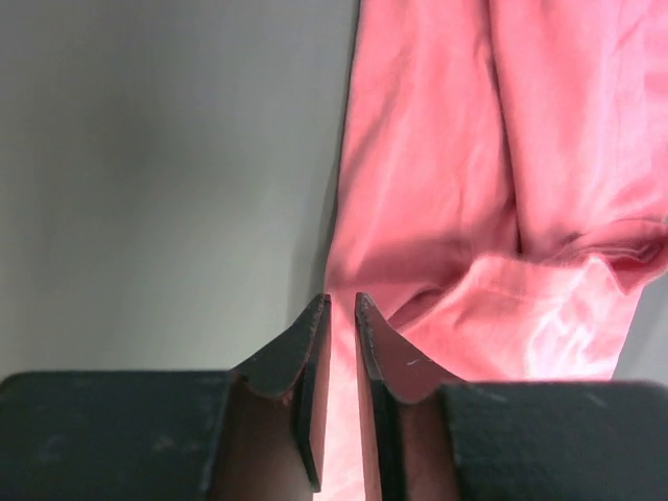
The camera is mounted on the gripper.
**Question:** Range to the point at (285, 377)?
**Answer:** Roughly 7.6 centimetres.

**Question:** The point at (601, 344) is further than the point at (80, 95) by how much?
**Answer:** That's about 13.7 centimetres.

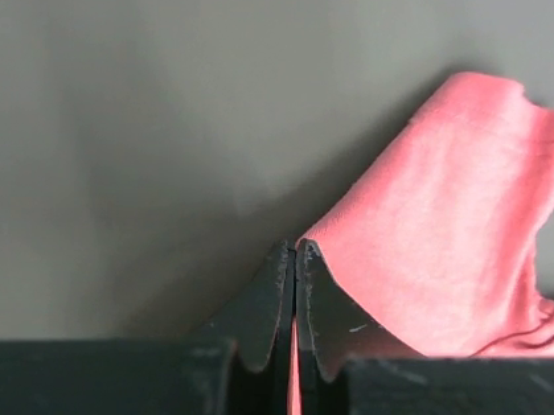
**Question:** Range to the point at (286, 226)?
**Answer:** Roughly 16.8 centimetres.

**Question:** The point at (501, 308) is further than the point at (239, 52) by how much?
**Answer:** That's about 5.4 centimetres.

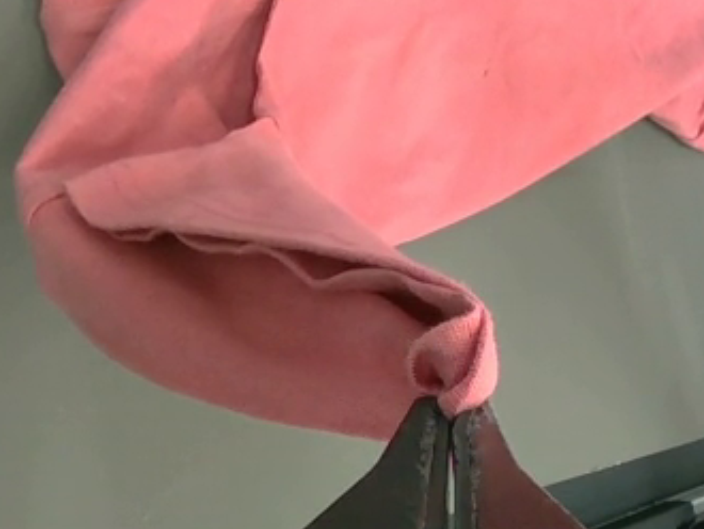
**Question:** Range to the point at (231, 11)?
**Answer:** Roughly 34.6 centimetres.

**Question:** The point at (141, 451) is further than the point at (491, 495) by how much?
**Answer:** That's about 23.8 centimetres.

